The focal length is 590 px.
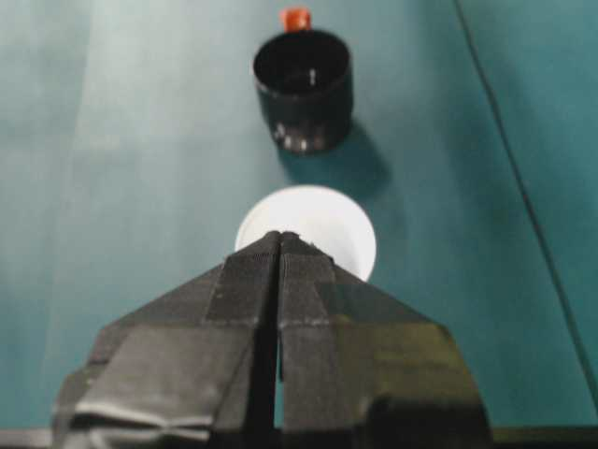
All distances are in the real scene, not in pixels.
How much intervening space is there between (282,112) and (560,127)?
0.213 m

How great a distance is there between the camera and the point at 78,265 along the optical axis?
16.38 inches

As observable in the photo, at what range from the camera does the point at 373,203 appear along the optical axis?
419 mm

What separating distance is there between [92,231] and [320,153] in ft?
0.587

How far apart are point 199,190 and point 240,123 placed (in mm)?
71

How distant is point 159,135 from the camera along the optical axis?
473 millimetres

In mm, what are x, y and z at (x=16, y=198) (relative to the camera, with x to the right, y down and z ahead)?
(-231, -42, 454)

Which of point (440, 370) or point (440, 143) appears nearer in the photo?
point (440, 370)

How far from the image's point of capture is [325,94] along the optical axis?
37.9 cm

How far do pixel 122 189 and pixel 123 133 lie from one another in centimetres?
5.9

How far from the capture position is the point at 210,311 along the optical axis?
7.5 centimetres

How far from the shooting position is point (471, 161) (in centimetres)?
42.9

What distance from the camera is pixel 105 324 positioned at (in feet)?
1.279

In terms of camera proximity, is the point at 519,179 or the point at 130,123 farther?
the point at 130,123

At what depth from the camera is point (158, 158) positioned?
0.461m

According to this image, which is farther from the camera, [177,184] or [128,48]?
[128,48]

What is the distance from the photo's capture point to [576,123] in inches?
17.28

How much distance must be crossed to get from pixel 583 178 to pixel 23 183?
16.74 inches

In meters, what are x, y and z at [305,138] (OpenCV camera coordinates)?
(-0.004, -0.081, 0.417)

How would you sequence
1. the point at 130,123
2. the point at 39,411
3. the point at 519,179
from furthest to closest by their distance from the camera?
the point at 130,123 > the point at 519,179 > the point at 39,411

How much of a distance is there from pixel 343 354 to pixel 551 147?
41.4 cm

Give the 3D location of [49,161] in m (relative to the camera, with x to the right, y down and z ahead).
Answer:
(-0.212, -0.074, 0.471)

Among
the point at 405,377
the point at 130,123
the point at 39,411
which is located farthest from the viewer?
the point at 130,123
